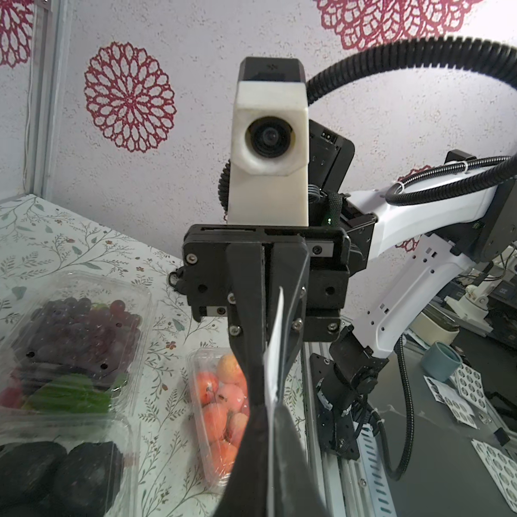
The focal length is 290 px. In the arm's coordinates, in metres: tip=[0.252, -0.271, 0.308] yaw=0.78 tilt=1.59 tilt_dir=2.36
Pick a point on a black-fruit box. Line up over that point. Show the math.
Black-fruit box: at (34, 474)
Going straight down, the gripper lands at: (276, 419)
Offset right in the picture ~ -0.120 m
Offset up in the picture ~ 0.081 m (measured in the arm's xy plane; from this camera angle, the point appears below the landing spot)
Picture right, in the arm's axes = (cos(yaw), sin(yaw)) = (cos(0.78), sin(0.78)) = (0.711, 0.703)
Picture up, in the arm's axes = (-sin(yaw), cos(yaw)) = (-0.703, 0.711)
Move = offset right * picture right + offset up * picture up = -0.120 * (0.711, 0.703) + 0.081 * (-0.703, 0.711) = (-0.142, -0.027) m
Target = tip + move = (0.252, -0.271) + (-0.142, -0.027) = (0.110, -0.298) m
Length of the move = sqrt((-0.142)**2 + (-0.027)**2) = 0.145 m
Already lined up (within 0.02 m)? 0.145 >= 0.02, so no
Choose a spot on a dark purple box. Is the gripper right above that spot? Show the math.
Dark purple box: at (79, 323)
Going straight down, the gripper lands at: (276, 419)
Offset right in the picture ~ -0.172 m
Offset up in the picture ~ 0.227 m
Picture right, in the arm's axes = (cos(yaw), sin(yaw)) = (cos(0.78), sin(0.78)) = (0.711, 0.703)
Picture up, in the arm's axes = (-sin(yaw), cos(yaw)) = (-0.703, 0.711)
Move = offset right * picture right + offset up * picture up = -0.172 * (0.711, 0.703) + 0.227 * (-0.703, 0.711) = (-0.282, 0.040) m
Target = tip + move = (0.252, -0.271) + (-0.282, 0.040) = (-0.030, -0.231) m
Length of the move = sqrt((-0.282)**2 + 0.040**2) = 0.285 m
Lined up (within 0.02 m)? 0.285 >= 0.02, so no
